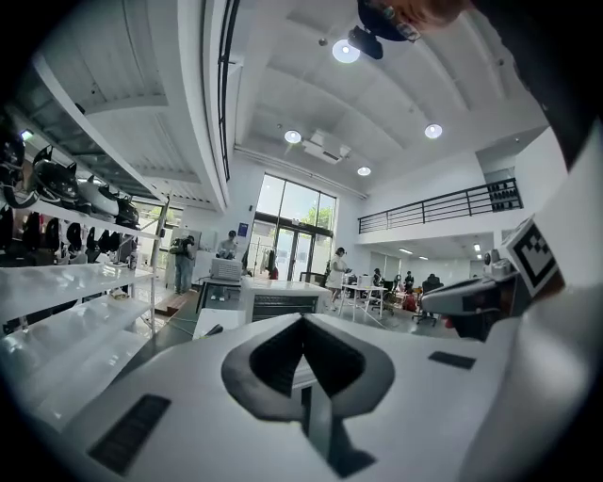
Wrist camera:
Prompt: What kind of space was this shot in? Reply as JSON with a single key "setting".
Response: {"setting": "large indoor workspace with a high ceiling"}

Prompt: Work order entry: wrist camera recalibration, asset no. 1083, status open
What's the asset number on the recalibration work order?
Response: Asset no. 1083

Prompt: Which is nearer in depth, the point at (x=305, y=168) or the point near (x=284, y=303)?
Response: The point near (x=284, y=303)

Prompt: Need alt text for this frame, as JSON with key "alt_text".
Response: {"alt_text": "Fisheye view over a pale gripper with a dark-rimmed opening, with shelves at left and people working in the background"}

Prompt: Estimate the distance from the camera to the point at (x=424, y=277).
Response: 5.09 m

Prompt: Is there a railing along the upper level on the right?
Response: Yes, a dark one.

Prompt: Is the point at (x=347, y=312) more in the foreground than the point at (x=208, y=318)?
Response: Nope

